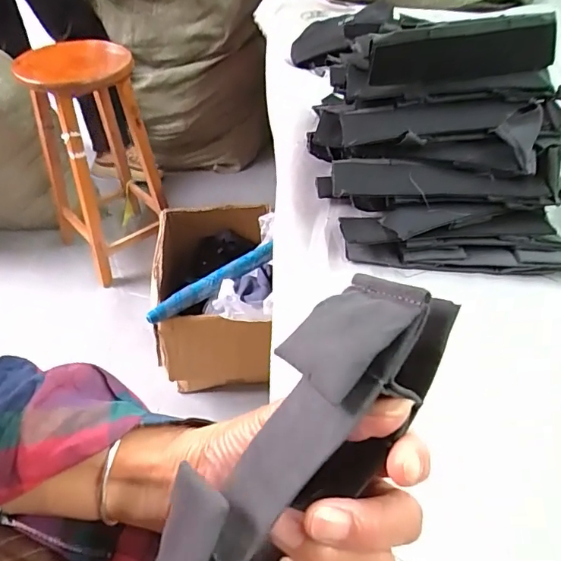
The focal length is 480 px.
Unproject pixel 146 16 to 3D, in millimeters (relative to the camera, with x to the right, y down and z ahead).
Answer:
(-445, -878, 1603)

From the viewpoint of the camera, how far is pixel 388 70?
469 millimetres

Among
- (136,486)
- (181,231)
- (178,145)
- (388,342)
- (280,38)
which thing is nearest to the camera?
(388,342)

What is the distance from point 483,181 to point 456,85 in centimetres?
10.2

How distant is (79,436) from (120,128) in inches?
57.58

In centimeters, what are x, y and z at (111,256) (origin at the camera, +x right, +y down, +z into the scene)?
(-51.7, -7.4, 146.1)

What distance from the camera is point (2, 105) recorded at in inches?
57.98

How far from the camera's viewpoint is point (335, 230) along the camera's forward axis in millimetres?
470

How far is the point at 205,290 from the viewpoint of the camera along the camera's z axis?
3.416 feet

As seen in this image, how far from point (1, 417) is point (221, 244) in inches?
45.33

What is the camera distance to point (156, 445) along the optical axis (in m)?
0.233

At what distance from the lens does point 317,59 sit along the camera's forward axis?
0.756m

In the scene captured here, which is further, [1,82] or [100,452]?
[1,82]

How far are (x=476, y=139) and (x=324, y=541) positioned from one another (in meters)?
0.404

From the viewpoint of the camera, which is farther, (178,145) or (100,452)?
(178,145)

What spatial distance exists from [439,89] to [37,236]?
1.448m

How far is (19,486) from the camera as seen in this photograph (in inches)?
8.99

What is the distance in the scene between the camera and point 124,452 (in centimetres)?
23.0

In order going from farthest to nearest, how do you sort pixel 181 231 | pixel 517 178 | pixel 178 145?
pixel 178 145
pixel 181 231
pixel 517 178

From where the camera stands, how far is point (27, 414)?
0.236 meters

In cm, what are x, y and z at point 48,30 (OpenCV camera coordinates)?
(-79.4, -85.3, 164.2)

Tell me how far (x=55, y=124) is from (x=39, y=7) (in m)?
0.616
